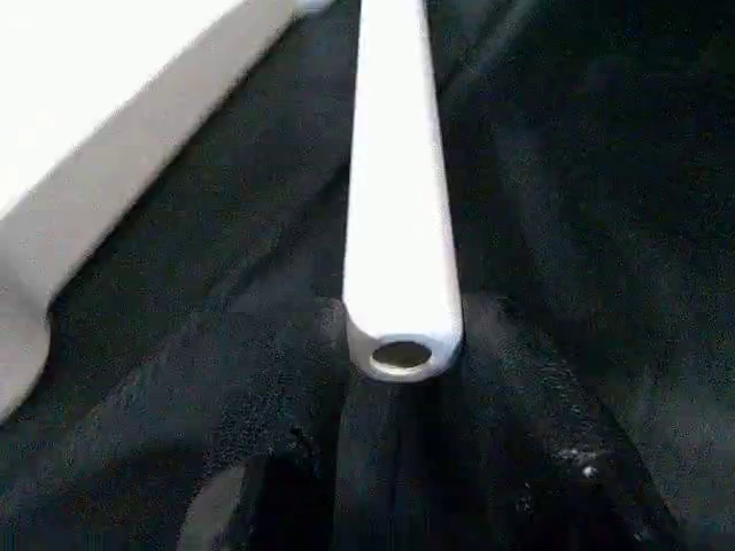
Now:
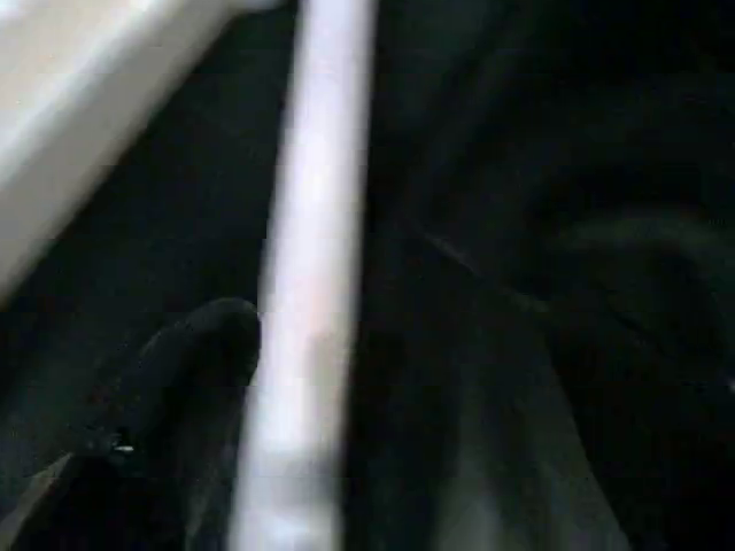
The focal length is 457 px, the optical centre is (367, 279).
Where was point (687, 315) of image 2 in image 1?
out of view
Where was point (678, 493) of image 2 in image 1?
out of view
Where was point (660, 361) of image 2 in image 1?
out of view
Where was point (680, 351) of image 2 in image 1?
out of view
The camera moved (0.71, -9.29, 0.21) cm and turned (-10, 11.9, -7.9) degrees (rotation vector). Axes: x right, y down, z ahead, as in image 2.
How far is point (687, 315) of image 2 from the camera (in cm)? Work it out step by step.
Same point in image 1: out of view, so can't triangulate
Depth ≈ 21.6 cm
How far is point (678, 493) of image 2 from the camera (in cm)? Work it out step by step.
Same point in image 1: out of view, so can't triangulate
Depth ≈ 16.6 cm
